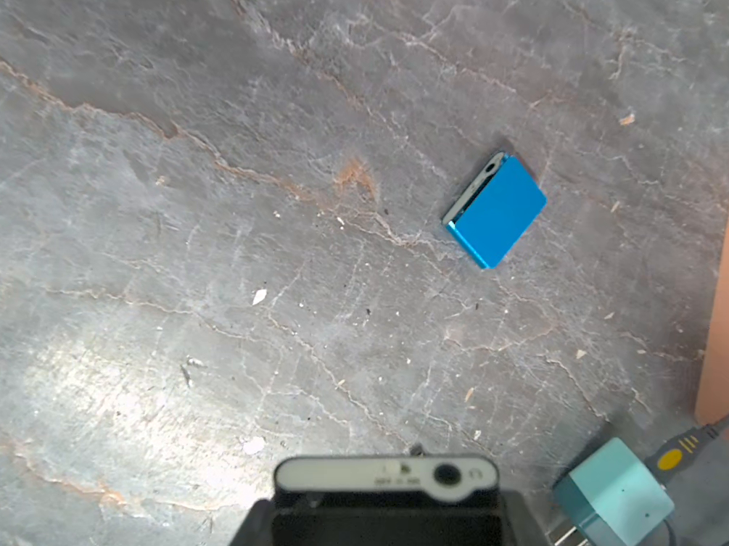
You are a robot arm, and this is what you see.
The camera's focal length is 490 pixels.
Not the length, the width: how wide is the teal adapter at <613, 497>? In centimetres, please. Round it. Maybe 5 cm.
